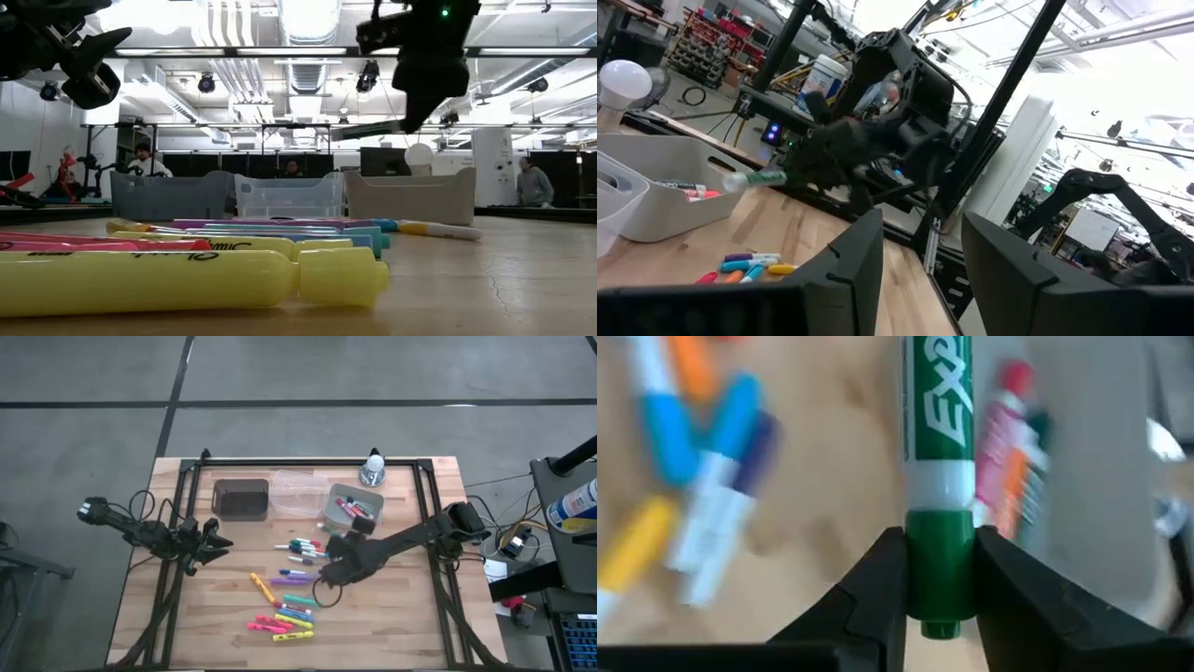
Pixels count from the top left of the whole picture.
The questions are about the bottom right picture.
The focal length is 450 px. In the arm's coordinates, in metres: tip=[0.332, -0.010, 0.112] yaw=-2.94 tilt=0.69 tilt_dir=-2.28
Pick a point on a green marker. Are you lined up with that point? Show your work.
Green marker: pixel (935, 411)
Going straight down, the gripper lands at: (778, 525)
Gap right in the picture ≈ -0.011 m (measured parallel to the ground, though from here the point appears right of the landing spot)
Gap up in the picture ≈ 0.033 m
Picture right, in the arm's axes = (cos(yaw), sin(yaw)) = (cos(-2.94), sin(-2.94)) = (-0.980, -0.200)
Picture up, in the arm's axes = (-sin(yaw), cos(yaw)) = (0.200, -0.980)
Move = gap right × picture right + gap up × picture up = -0.011 × (-0.980, -0.200) + 0.033 × (0.200, -0.980) = (0.017, -0.030) m
Goal = tip + move = (0.332, -0.010) + (0.017, -0.030) = (0.349, -0.040) m
Distance to move = √(0.017² + (-0.030)²) = 0.034 m
Lined up (within 0.02 m)? 0.034 ≥ 0.02, so no
